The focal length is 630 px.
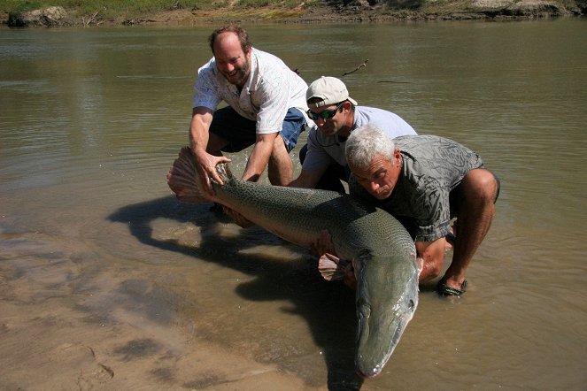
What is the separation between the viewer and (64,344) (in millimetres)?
3381

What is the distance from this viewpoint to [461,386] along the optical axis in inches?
118

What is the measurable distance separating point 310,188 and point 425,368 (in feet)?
5.60

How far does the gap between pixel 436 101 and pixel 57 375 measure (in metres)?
8.35

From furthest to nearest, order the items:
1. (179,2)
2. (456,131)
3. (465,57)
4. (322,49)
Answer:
(179,2) → (322,49) → (465,57) → (456,131)

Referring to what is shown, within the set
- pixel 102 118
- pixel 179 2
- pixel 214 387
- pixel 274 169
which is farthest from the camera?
pixel 179 2

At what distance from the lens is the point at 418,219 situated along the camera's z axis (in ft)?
11.8

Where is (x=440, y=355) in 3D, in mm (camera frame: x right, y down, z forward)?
(757, 823, 3254)

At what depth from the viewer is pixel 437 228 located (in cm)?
355

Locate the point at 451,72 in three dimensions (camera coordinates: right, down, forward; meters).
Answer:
(3.59, -2.80, 14.30)

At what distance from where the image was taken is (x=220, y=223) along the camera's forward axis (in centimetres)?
542

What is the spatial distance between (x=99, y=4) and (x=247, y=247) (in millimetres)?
49073

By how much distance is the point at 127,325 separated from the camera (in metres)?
3.61

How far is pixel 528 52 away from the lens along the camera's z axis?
56.6 ft

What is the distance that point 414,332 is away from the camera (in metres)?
3.47

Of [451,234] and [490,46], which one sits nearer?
[451,234]

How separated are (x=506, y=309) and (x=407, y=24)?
3110 cm

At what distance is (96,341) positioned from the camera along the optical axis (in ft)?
11.2

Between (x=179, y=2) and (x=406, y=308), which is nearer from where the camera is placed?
(x=406, y=308)

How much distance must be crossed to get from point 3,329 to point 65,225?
1.82 m

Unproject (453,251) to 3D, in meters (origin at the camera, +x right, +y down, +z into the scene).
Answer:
(1.05, 0.37, 4.14)

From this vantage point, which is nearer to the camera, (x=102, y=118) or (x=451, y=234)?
(x=451, y=234)

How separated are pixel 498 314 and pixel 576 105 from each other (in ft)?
22.6
